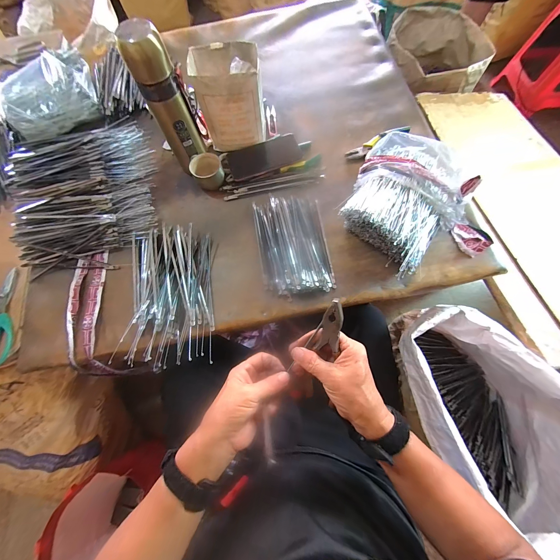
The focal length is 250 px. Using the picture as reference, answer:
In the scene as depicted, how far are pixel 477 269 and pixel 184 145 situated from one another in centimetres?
59.4

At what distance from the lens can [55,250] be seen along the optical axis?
1.572 ft

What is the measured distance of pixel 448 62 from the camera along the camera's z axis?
1.062 m

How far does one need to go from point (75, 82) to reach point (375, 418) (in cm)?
89.5

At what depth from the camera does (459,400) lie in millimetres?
587

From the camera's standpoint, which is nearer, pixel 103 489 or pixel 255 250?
pixel 255 250

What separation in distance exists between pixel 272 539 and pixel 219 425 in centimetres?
12.8

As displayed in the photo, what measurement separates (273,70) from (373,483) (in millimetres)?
903

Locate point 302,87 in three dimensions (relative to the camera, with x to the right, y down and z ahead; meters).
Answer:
(0.056, -0.473, 0.610)

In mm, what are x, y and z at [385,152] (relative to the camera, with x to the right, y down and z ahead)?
(208, -252, 489)

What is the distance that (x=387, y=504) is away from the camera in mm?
327

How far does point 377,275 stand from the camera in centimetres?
45.8

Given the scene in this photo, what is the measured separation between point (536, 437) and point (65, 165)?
112.9 cm

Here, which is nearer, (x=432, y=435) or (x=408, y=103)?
(x=432, y=435)

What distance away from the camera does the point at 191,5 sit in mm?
1860

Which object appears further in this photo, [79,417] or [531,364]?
[79,417]

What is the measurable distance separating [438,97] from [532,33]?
1.015 meters

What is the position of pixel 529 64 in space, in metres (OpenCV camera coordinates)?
(1.266, -1.091, 1.256)

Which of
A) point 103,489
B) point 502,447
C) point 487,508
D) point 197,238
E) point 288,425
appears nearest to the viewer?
point 487,508

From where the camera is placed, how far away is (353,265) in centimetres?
46.7

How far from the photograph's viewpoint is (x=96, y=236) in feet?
1.555

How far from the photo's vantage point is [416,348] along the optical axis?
1.483 feet

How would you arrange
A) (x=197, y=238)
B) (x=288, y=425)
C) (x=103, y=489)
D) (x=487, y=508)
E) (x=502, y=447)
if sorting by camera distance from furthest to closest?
(x=103, y=489)
(x=502, y=447)
(x=197, y=238)
(x=288, y=425)
(x=487, y=508)
